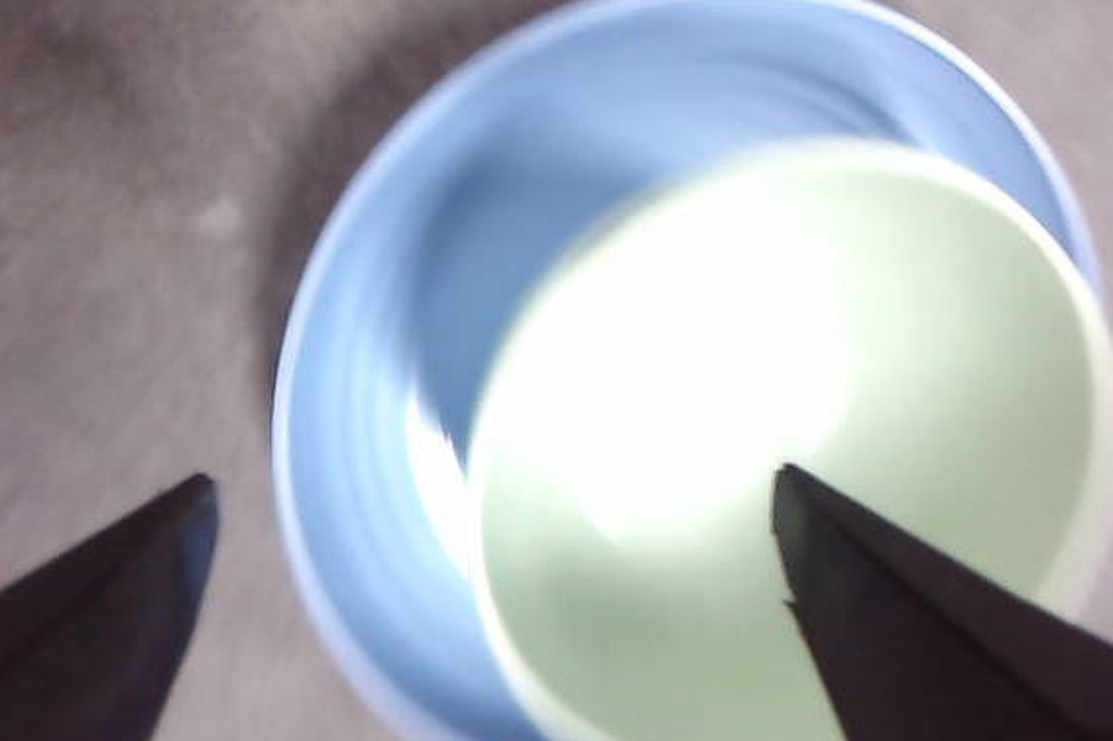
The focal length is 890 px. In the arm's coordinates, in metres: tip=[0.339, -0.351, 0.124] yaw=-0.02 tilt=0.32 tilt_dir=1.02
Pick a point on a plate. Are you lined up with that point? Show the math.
Plate: pixel (427, 260)
Spot straight below the gripper: (440, 371)
Gap right in the picture ≈ -0.003 m
Gap up in the picture ≈ 0.027 m
Picture right, in the arm's axes = (cos(yaw), sin(yaw)) = (cos(-0.02), sin(-0.02)) = (1.000, -0.020)
Picture up, in the arm's axes = (-sin(yaw), cos(yaw)) = (0.020, 1.000)
Move = gap right × picture right + gap up × picture up = -0.003 × (1.000, -0.020) + 0.027 × (0.020, 1.000) = (-0.002, 0.027) m
Goal = tip + move = (0.339, -0.351) + (-0.002, 0.027) = (0.337, -0.324) m
Length of the move = √((-0.002)² + 0.027²) = 0.027 m
Lined up (within 0.02 m)? 0.027 ≥ 0.02, so no
